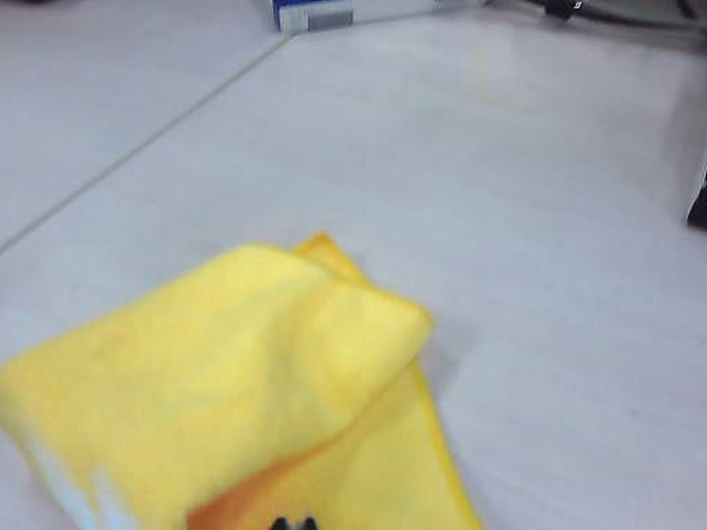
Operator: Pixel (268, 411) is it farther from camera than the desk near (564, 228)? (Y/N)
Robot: N
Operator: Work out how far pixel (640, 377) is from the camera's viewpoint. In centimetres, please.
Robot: 28.0 cm
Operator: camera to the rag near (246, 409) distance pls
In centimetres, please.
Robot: 20.9 cm
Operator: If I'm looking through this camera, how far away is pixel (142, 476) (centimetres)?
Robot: 18.6 cm
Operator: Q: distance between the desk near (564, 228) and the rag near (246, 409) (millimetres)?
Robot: 223 mm
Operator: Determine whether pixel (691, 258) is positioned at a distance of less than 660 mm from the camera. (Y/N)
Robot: Y
